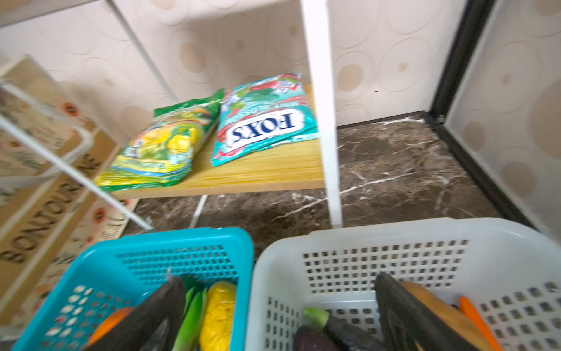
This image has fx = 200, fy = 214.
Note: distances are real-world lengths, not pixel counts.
How far would I have to move to get from pixel (502, 270) to pixel (84, 13) in a straight line?
72.5 cm.
Estimate the camera's range to pixel (403, 289).
8.0 cm.
Distance of pixel (502, 270) from the lens?
18.8 cm.
For this image, determine the depth of pixel (346, 261).
21.7 cm.
